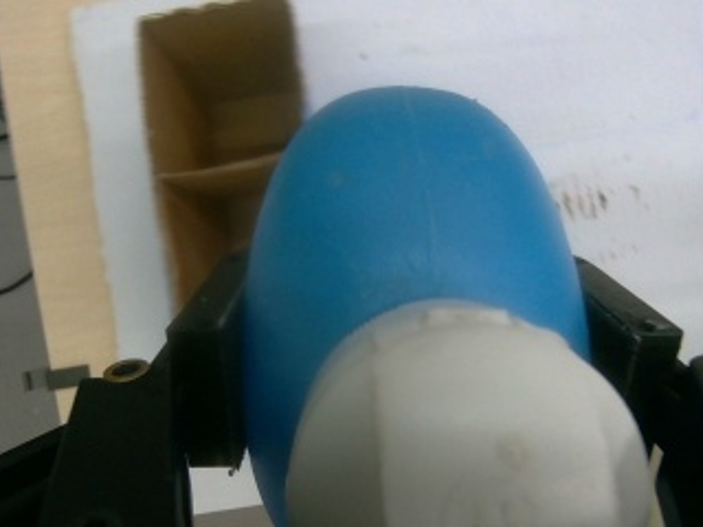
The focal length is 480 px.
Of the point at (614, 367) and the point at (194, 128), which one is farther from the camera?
point at (194, 128)
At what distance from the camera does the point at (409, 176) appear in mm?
79
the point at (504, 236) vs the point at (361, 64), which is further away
point at (361, 64)
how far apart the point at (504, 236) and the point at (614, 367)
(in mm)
29
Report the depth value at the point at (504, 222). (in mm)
78
